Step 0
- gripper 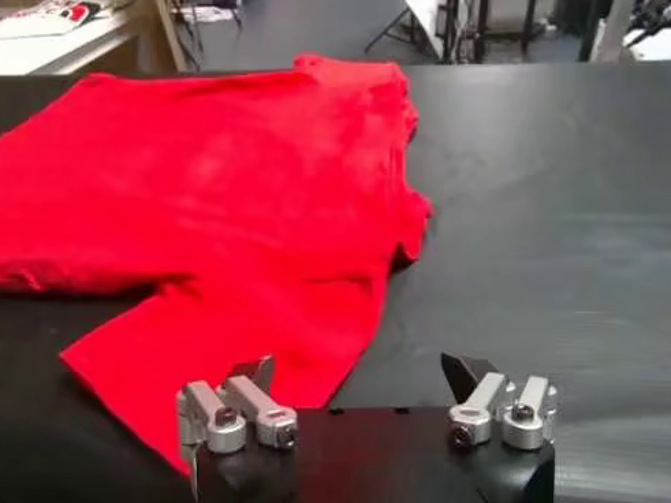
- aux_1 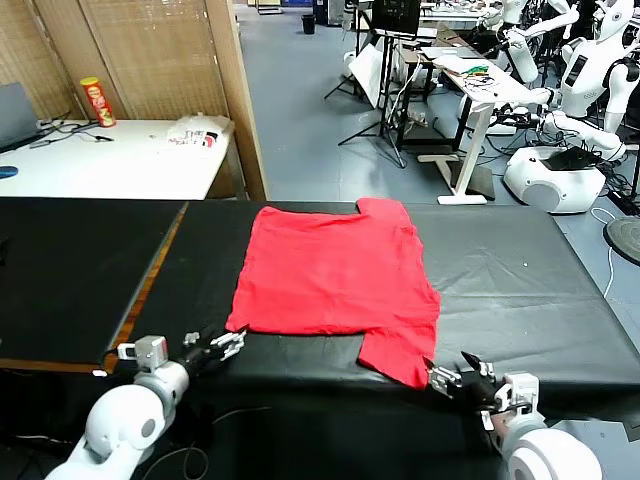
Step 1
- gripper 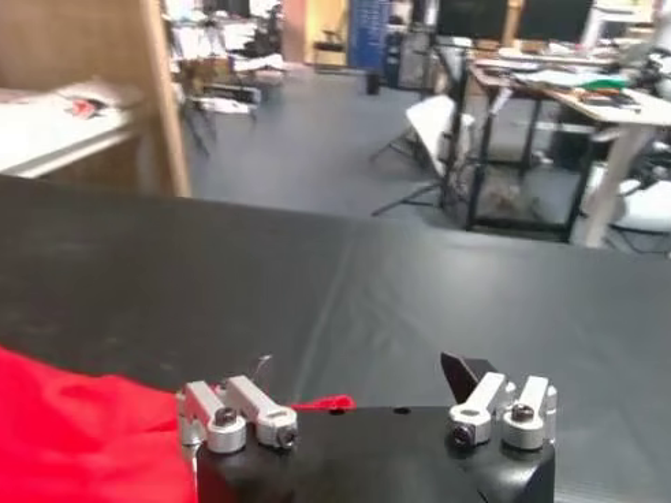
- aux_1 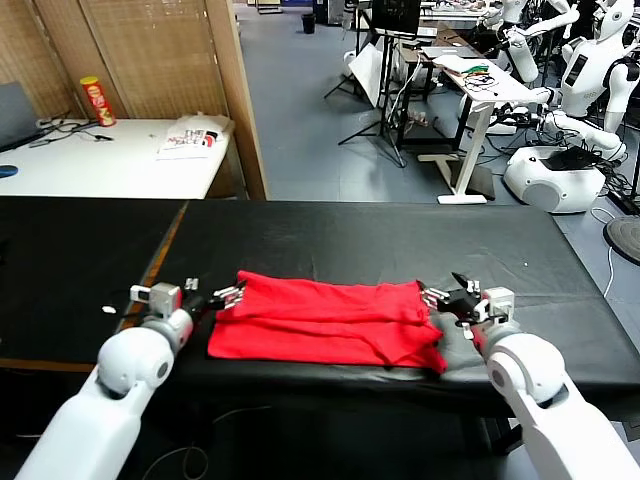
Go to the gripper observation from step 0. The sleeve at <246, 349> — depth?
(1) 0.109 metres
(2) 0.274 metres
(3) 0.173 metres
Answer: 2
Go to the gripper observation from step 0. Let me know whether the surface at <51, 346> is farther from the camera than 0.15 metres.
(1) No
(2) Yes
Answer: 2
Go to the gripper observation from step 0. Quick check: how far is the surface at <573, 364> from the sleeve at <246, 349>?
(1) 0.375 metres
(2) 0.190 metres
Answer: 2
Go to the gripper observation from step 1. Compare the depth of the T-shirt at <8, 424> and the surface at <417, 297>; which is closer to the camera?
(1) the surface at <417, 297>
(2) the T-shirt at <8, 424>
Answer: 2
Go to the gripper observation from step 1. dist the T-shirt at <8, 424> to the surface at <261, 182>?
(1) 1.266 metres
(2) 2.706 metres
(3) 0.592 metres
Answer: 2
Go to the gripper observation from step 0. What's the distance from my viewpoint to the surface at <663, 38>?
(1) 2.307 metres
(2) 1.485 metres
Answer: 1
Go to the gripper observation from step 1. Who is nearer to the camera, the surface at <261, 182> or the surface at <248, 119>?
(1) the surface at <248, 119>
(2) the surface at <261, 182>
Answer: 2
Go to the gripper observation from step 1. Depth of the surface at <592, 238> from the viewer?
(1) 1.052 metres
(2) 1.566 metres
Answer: 2
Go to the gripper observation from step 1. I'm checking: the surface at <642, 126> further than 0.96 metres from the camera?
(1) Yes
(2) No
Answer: 1
